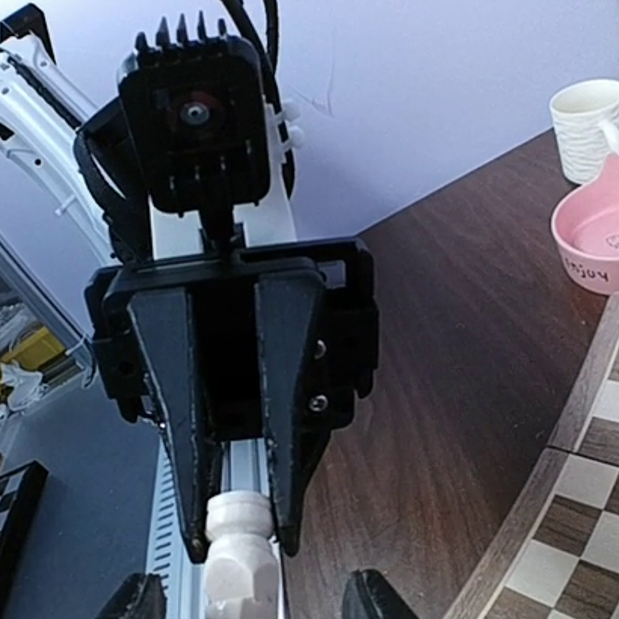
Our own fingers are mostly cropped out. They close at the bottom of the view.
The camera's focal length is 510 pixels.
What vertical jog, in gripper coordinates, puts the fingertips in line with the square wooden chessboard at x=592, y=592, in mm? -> It's 109 mm down.
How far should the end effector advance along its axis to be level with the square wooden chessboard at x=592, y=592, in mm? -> 57 mm or so.
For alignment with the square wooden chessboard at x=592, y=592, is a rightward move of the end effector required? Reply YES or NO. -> YES
